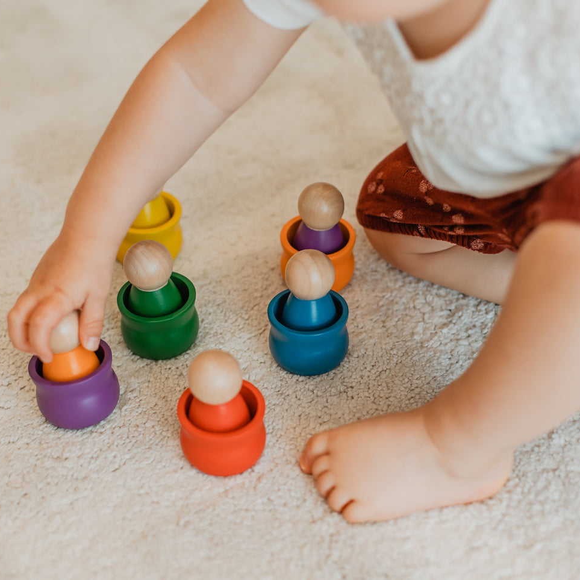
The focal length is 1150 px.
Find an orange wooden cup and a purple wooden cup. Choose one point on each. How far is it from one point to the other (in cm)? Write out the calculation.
Orange wooden cup: pixel (224, 443), depth ≈ 67.2 cm
Purple wooden cup: pixel (77, 394), depth ≈ 70.7 cm
Gap across the image ≈ 9.5 cm
Depth gap = 70.7 - 67.2 = 3.5 cm
Straight-line distance = √(gap across the image² + depth gap²) = √(9.5² + 3.5²) = 10.1 cm
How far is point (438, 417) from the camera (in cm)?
66.0
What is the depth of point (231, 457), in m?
0.683
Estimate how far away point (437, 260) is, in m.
0.815
